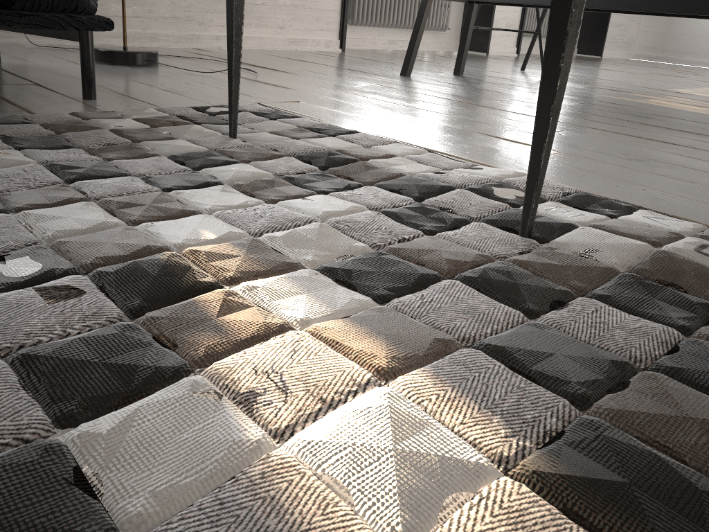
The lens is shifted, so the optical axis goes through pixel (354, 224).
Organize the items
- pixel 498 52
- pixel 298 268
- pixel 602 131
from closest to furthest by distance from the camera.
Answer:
1. pixel 298 268
2. pixel 602 131
3. pixel 498 52

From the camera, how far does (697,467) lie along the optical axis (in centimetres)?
40

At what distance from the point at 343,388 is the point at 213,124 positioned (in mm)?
1066

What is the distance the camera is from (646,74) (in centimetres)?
479

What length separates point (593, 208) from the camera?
0.97 meters

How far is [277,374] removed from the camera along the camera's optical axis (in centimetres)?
46

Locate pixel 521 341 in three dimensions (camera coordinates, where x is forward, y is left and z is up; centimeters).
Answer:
(54, -15, -10)

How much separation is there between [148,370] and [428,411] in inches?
8.2

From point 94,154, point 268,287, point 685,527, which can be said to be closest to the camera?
point 685,527

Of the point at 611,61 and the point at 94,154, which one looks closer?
the point at 94,154

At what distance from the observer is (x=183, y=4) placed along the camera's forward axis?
3.46 m

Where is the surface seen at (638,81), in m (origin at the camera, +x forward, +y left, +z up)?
(4.00, -1.85, 0.93)

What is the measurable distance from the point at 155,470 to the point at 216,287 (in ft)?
0.80

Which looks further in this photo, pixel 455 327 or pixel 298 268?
pixel 298 268

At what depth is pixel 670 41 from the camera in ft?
24.1

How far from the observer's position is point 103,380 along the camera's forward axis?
44 cm

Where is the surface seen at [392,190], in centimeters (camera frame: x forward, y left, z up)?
(98, -6, 5)

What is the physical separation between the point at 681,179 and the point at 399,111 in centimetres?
85

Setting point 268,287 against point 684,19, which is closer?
point 268,287

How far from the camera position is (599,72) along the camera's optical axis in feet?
15.0

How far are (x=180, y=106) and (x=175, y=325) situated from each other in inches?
49.2

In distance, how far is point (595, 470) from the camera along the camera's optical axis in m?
0.39

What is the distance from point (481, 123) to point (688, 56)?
264 inches
